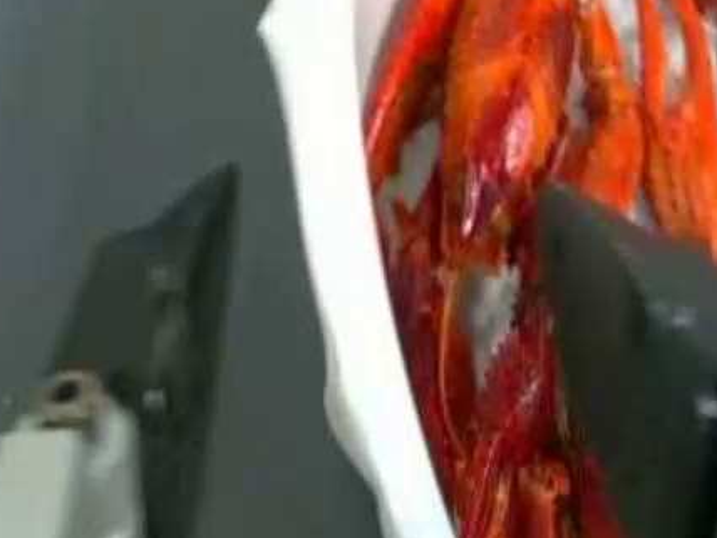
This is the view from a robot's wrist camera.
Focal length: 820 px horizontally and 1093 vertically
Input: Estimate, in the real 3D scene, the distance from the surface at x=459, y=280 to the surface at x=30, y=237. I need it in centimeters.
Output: 9 cm
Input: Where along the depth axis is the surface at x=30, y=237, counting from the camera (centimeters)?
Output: 17 cm
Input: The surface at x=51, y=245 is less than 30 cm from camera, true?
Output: Yes
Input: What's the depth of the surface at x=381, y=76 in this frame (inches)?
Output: 6 in
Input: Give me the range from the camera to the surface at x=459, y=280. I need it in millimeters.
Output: 149 mm
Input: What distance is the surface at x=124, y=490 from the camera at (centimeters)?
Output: 8 cm
